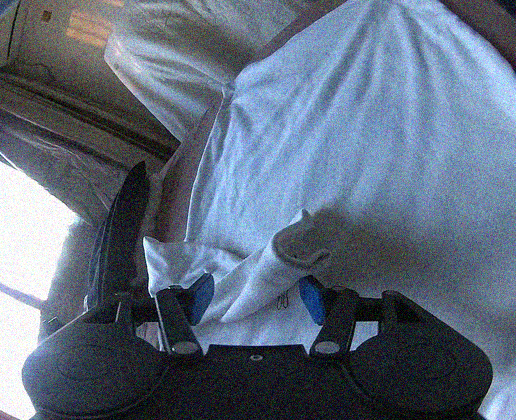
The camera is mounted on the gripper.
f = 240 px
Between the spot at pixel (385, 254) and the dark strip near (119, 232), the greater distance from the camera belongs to the dark strip near (119, 232).
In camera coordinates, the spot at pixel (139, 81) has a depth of 76 cm.
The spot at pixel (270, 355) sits 5 cm from the camera.
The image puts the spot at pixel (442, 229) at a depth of 11 cm.
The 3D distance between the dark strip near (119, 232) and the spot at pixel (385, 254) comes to 56 cm.
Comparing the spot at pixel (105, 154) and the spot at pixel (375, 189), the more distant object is the spot at pixel (105, 154).
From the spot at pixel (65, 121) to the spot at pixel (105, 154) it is 33 cm.
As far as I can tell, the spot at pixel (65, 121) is 89 cm from the camera.
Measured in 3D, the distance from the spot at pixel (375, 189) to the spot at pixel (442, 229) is 6 cm.
